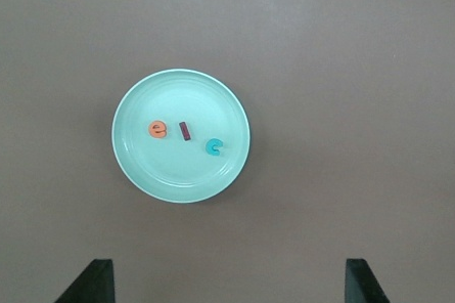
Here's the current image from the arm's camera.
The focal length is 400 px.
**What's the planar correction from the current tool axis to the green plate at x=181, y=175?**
10.3 centimetres to the left; 6.3 centimetres down.

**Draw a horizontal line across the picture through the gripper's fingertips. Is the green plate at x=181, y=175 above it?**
Yes.

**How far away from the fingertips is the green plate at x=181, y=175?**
44.8 centimetres.

